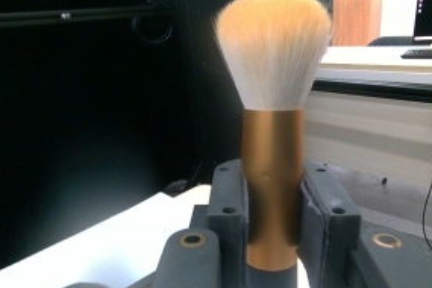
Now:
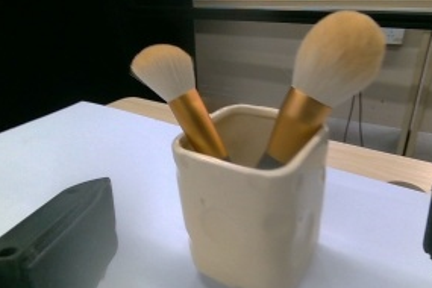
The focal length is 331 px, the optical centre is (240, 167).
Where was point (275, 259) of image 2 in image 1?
out of view
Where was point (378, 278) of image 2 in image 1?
out of view
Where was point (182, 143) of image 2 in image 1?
out of view
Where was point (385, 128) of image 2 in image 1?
out of view
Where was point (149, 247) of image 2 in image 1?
out of view
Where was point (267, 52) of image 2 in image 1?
[340, 113]
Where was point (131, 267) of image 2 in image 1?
out of view
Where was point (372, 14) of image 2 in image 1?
out of view
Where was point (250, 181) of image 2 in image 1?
out of view
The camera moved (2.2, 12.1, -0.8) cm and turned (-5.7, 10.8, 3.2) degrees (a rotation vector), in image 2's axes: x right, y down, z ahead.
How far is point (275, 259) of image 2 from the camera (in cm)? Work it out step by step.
Match in image 1: out of view, so can't triangulate
Depth by eye ≈ 19.6 cm
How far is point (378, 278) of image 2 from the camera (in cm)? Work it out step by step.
Match in image 1: out of view, so can't triangulate
Depth by eye ≈ 23.7 cm
